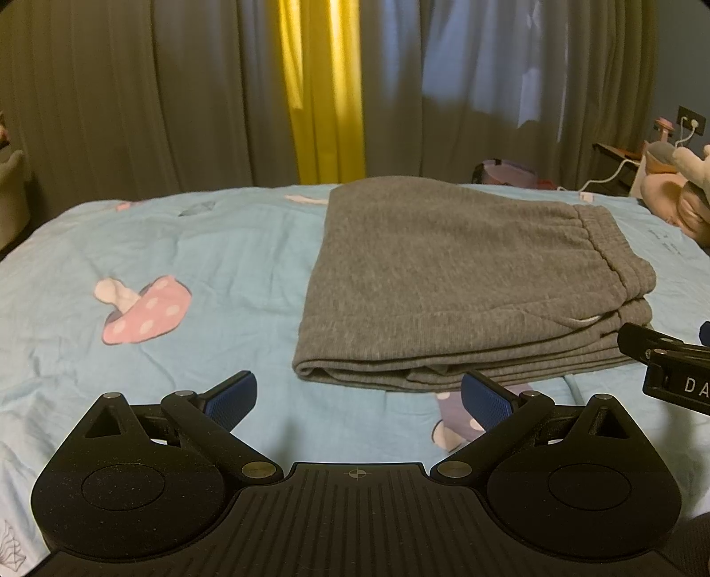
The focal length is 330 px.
Seen from the camera, the light blue bedsheet at 155,240 lies at a depth of 427 mm.
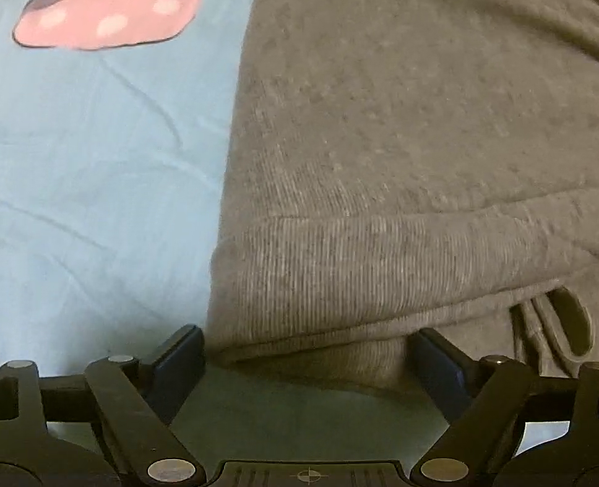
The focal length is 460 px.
Seen from the camera, the point at 330,429 lies at a depth of 162 mm.
